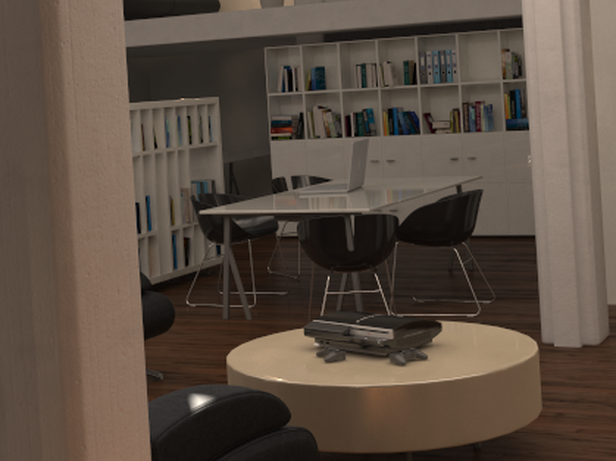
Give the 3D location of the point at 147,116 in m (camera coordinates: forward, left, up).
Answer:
(12.88, 1.59, 1.13)

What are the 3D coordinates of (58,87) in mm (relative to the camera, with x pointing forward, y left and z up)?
(3574, 694, 396)

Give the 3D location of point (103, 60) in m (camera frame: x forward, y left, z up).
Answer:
(3.76, 0.60, 0.49)

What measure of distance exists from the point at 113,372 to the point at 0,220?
0.55 meters

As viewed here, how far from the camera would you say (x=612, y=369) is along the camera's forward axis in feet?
28.8

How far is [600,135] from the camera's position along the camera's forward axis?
1094 centimetres

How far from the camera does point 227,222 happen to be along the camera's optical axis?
442 inches

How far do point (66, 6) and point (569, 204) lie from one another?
633 centimetres

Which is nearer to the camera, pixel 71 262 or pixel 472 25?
pixel 71 262

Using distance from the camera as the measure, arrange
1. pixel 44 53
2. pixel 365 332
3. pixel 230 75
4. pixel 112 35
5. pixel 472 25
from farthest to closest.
pixel 230 75
pixel 472 25
pixel 365 332
pixel 112 35
pixel 44 53

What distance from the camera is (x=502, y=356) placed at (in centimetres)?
664

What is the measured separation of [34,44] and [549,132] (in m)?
6.33

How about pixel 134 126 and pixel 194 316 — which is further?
pixel 134 126

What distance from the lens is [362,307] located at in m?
10.8

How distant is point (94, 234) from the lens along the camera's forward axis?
372 cm

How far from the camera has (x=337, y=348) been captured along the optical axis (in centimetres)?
682

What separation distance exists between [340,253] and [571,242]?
1.67m

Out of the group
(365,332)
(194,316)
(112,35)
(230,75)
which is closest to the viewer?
(112,35)

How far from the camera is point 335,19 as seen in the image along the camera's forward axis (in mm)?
15865

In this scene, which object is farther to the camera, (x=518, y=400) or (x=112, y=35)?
(x=518, y=400)

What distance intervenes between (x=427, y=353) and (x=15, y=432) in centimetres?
339

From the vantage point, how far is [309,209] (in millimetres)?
10865

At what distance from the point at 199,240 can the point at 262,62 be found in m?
8.40
